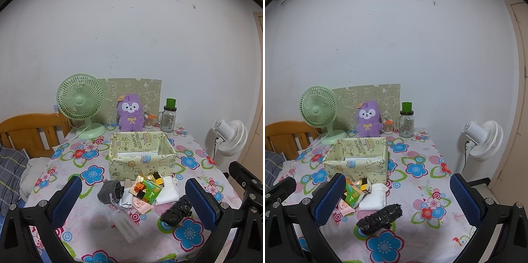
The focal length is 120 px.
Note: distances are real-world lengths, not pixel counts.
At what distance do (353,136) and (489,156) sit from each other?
83.1 centimetres

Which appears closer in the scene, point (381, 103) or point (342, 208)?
point (342, 208)

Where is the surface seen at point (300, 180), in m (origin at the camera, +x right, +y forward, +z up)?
(-0.380, 0.355, -0.186)

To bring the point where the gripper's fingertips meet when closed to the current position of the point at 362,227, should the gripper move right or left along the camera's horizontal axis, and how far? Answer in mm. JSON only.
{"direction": "left", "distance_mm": 80}

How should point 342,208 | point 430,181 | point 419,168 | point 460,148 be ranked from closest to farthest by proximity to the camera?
point 342,208 < point 430,181 < point 419,168 < point 460,148

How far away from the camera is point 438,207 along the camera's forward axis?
284 millimetres

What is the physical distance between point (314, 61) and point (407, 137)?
783mm

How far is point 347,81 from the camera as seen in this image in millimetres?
675

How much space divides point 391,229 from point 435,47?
88.4 centimetres

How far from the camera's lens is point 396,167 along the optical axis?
45.4 cm

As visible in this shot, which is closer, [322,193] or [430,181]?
[322,193]

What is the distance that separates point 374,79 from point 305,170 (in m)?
0.603

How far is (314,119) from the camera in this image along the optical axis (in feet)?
1.717

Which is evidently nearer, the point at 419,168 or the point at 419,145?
the point at 419,168

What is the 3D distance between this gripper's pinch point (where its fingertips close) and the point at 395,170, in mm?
329

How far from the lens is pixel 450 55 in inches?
24.96

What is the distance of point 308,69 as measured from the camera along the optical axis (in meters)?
0.608

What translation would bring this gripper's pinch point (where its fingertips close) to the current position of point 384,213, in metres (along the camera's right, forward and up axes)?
(-0.033, 0.122, -0.150)

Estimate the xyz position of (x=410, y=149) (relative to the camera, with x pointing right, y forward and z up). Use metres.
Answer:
(0.066, 0.576, -0.081)

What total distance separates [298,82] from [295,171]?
0.629m

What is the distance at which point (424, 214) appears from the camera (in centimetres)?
26.9

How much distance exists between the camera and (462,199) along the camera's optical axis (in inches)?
3.03

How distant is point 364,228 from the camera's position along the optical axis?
0.681ft

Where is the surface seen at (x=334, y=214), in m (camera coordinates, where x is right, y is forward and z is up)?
(-0.175, 0.257, -0.224)

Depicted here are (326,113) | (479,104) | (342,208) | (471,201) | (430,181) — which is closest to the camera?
(471,201)

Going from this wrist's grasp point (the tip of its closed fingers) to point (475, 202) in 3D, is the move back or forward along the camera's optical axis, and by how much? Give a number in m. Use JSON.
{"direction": "back", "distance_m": 0.066}

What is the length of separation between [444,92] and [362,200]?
737 mm
